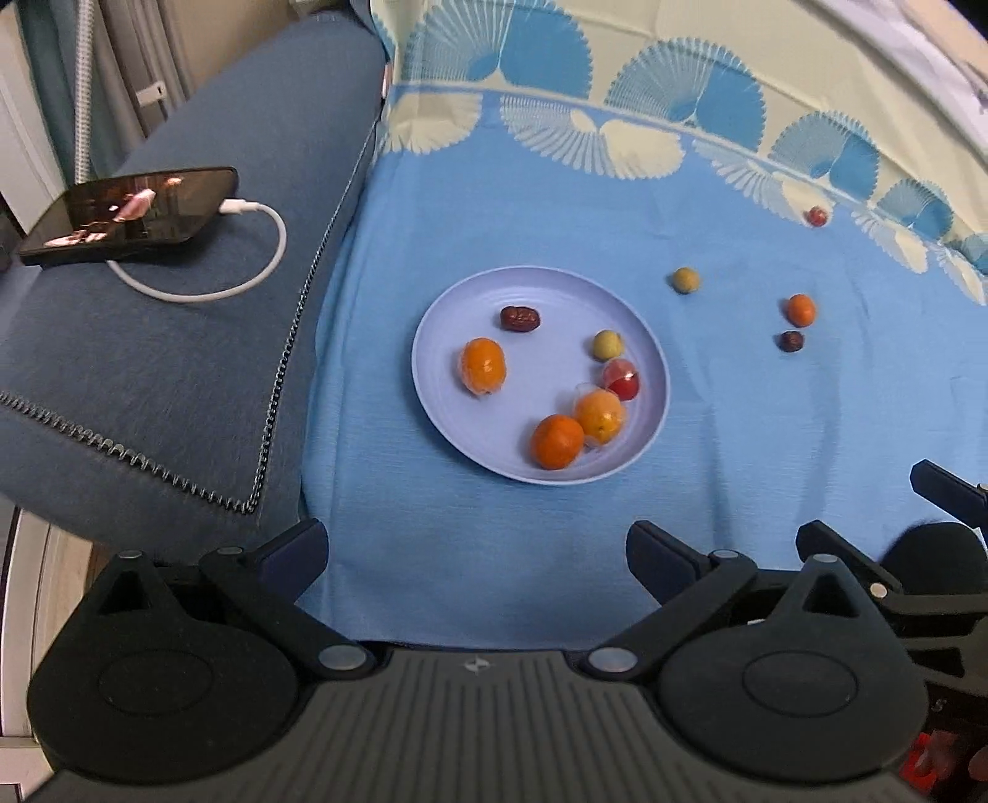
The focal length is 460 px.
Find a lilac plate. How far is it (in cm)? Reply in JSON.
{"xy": [550, 361], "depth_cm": 36.7}
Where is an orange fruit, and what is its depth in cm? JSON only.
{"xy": [557, 438], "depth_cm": 30.3}
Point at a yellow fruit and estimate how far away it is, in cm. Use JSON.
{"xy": [609, 344], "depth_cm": 35.8}
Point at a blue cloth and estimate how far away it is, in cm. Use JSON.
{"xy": [444, 550], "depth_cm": 29.2}
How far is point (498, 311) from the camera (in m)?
0.384
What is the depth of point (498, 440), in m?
0.330
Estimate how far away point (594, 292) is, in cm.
38.5
